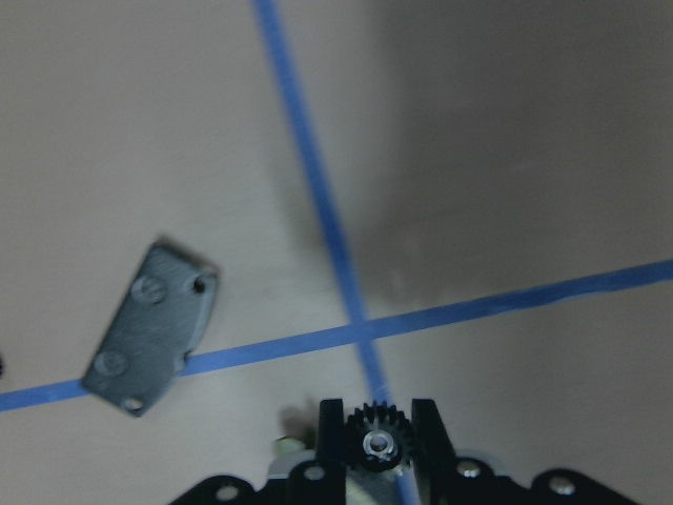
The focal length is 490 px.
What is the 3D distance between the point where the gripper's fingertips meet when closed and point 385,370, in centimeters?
8.5

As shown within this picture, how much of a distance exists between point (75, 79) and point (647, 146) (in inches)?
10.29

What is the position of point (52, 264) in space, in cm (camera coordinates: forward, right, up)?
(24.1, -14.2, -0.5)

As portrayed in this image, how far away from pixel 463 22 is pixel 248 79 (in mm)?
97

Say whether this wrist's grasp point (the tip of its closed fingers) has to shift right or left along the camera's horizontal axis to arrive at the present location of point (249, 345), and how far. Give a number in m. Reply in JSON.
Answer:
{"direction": "left", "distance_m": 0.057}

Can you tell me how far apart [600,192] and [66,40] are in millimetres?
253

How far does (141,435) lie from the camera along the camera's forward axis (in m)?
0.257

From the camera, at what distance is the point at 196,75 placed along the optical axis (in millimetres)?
220

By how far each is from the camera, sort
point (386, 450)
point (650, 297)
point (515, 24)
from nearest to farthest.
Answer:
point (386, 450)
point (515, 24)
point (650, 297)

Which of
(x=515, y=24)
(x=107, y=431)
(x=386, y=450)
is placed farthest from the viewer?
(x=107, y=431)

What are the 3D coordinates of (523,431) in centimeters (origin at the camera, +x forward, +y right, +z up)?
(24.9, 9.4, -9.1)

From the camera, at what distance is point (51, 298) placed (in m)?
0.244

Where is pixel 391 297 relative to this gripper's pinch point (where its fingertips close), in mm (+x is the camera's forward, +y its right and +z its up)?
(77, 13, 37)

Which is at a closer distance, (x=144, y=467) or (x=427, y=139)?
(x=427, y=139)

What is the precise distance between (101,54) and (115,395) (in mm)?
164

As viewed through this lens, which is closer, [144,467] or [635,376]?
[635,376]

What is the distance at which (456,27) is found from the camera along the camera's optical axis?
0.696 ft

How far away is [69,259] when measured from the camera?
9.45 inches

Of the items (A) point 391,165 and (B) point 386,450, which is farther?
(A) point 391,165

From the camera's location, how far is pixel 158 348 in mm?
239

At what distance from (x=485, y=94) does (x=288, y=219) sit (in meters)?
0.106

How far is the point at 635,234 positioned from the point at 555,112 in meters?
0.069

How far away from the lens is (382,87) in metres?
0.218

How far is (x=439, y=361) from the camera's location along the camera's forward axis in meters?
0.243

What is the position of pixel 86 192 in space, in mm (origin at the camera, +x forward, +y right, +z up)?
(233, -121, 30)

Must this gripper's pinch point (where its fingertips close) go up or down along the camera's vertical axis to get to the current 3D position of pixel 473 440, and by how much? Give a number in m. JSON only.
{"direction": "down", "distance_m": 0.038}

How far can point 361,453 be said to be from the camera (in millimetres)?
123
